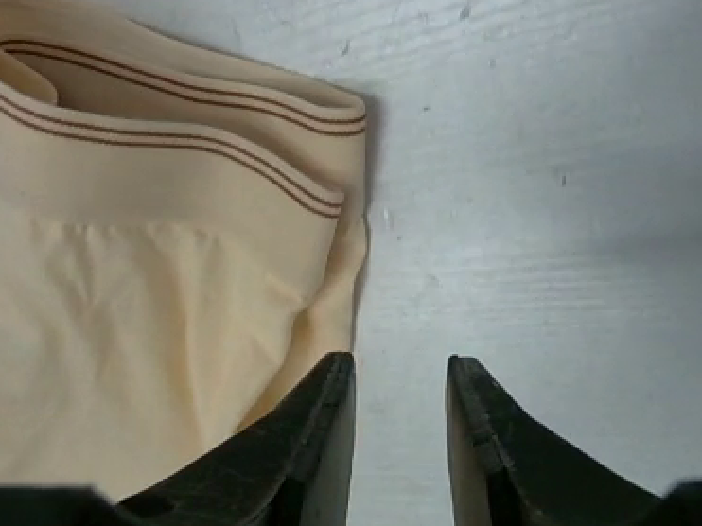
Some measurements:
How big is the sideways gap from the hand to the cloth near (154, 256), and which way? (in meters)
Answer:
left by 0.075 m
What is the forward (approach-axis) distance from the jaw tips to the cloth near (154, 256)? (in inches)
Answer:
2.8 in
